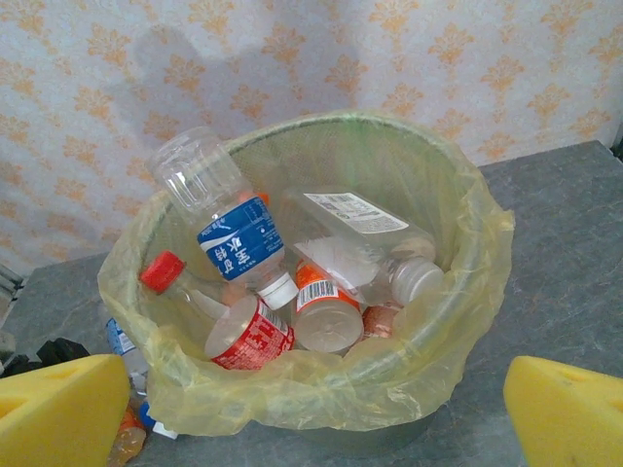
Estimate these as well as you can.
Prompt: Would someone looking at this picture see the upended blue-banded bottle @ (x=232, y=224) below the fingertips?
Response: no

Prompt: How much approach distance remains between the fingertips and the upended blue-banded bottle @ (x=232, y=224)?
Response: 197 mm

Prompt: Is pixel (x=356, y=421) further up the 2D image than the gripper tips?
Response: no

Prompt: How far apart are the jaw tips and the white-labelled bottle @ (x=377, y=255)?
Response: 200 mm

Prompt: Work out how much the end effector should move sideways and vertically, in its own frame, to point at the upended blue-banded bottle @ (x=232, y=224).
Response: left by 65 mm / down by 52 mm

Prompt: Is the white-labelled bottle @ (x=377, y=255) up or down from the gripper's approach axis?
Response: down

